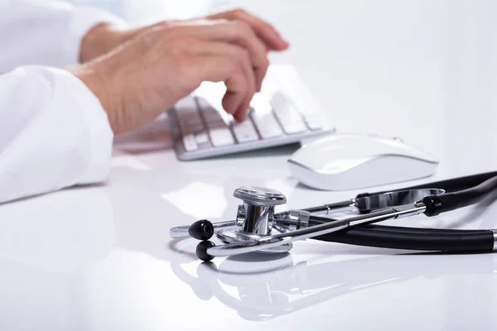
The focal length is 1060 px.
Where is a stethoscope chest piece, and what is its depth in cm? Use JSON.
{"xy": [255, 217], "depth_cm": 65.8}
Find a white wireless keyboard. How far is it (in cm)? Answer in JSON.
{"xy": [260, 124], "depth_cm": 92.0}
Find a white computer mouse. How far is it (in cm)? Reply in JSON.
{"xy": [359, 162], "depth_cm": 78.6}
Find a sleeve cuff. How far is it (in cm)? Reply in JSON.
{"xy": [94, 131], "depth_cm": 82.6}
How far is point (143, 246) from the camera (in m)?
0.696
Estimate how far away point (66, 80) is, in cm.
83.9
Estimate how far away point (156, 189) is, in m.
0.808
